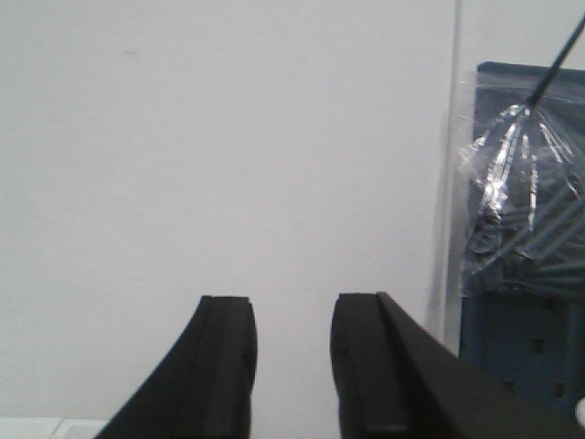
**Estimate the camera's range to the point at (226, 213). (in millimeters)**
567 mm

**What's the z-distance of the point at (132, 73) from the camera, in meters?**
0.549 m

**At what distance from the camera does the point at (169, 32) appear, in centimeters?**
55.1 cm

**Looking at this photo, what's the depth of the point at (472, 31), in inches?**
23.0 in

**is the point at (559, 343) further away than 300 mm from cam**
yes

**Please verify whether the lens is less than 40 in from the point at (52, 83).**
yes

